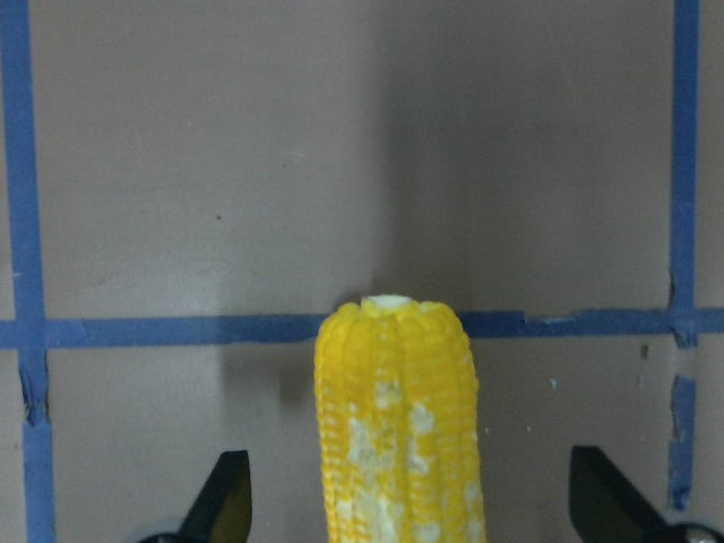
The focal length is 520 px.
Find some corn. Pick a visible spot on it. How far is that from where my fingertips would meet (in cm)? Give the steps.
Where the fingertips would meet: at (405, 461), depth ≈ 16.0 cm
Corn: at (396, 384), depth ≈ 14.5 cm
Forward = object depth − fingertip depth = 14.5 − 16.0 = -1.5 cm
Right of the fingertips ≈ -0.4 cm
Down from the fingertips ≈ -2.7 cm
Distance = √(forward² + right² + down²) = √((-1.5)² + (-0.4)² + (-2.7)²) = 3.1 cm
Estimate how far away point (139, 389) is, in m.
0.187
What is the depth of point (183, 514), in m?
0.192
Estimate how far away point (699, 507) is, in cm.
20.6
